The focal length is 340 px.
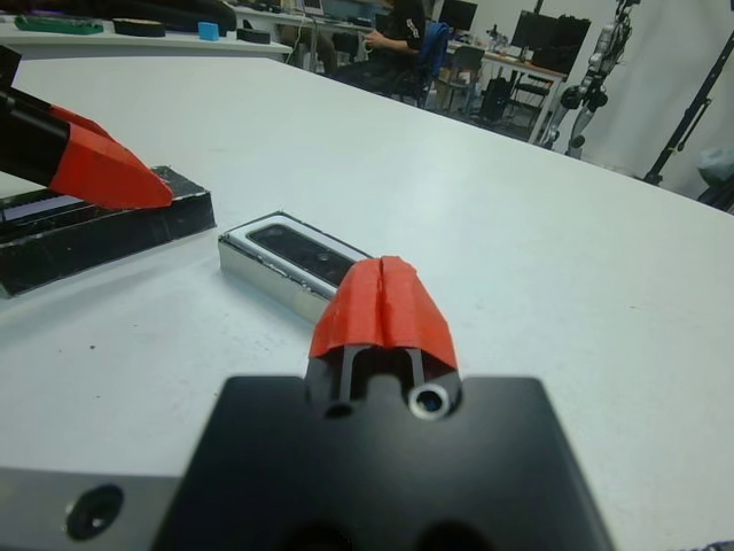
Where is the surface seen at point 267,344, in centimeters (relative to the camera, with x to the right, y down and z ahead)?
(-5.2, 2.3, 16.3)

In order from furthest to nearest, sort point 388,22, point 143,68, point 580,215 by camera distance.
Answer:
point 388,22, point 143,68, point 580,215

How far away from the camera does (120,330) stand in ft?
0.506

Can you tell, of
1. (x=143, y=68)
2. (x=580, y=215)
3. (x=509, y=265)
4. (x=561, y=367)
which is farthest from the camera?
(x=143, y=68)

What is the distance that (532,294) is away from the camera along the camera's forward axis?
0.238 m

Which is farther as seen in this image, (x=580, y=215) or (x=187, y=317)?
(x=580, y=215)

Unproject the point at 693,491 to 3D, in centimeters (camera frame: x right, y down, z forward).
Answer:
(13.2, 8.1, 13.8)

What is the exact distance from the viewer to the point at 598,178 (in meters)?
0.524

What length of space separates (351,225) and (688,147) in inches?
136.30

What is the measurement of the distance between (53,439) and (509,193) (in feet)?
1.382

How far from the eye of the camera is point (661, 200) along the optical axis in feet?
1.611

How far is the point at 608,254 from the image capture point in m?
0.314

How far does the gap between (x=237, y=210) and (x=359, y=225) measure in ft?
0.303

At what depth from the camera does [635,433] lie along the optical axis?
158 millimetres

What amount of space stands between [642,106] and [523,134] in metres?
0.935

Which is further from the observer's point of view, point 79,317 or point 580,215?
point 580,215

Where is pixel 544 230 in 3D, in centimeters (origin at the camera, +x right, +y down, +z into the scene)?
(16.1, -6.5, 33.1)

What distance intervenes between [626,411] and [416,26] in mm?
3154

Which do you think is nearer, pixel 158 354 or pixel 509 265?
pixel 158 354

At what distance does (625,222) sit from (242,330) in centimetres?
42.6

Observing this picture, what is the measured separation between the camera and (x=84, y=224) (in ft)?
0.555

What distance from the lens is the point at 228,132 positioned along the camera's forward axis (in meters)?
0.393

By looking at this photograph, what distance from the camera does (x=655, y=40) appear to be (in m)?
2.480
